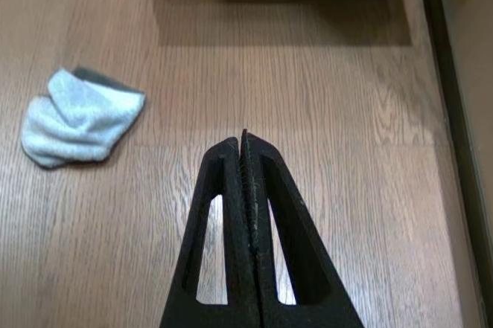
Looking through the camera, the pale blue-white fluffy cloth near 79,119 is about 720 millimetres away.
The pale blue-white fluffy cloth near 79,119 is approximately 131 millimetres in width.
